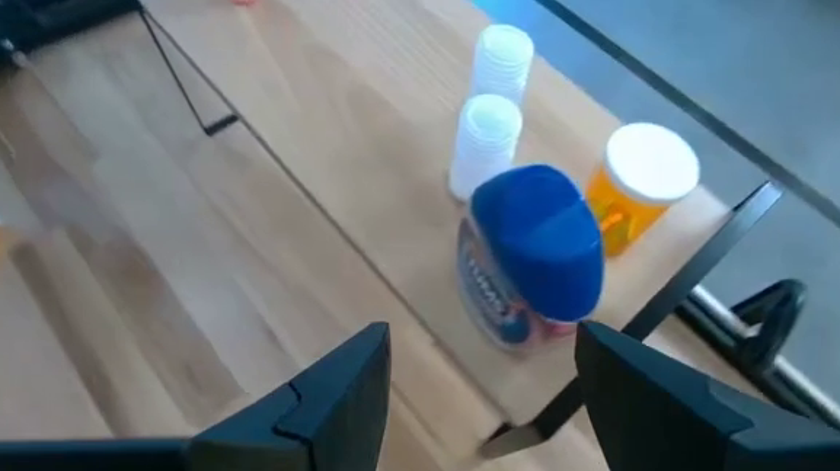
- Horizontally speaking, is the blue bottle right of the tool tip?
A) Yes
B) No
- A
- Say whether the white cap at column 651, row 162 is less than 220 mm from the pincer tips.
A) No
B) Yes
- B
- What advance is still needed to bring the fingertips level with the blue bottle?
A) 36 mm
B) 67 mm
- B
